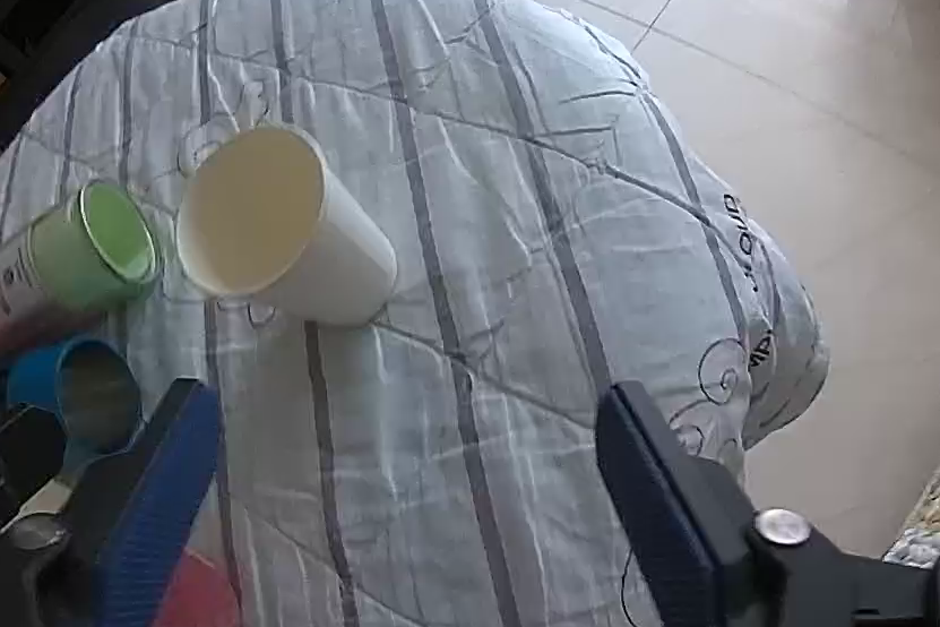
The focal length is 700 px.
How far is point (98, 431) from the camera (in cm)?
33.0
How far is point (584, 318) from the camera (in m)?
0.282
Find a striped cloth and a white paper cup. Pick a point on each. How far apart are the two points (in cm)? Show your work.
Striped cloth: at (406, 512), depth ~ 27.6 cm
White paper cup: at (268, 225), depth ~ 26.0 cm
Difference in the image plane ~ 13.1 cm
Depth difference = 27.6 - 26.0 = 1.6 cm
Total distance = sqrt(difference in the image plane**2 + depth difference**2) = sqrt(13.1**2 + 1.6**2) = 13.2 cm
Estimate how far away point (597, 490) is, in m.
0.253
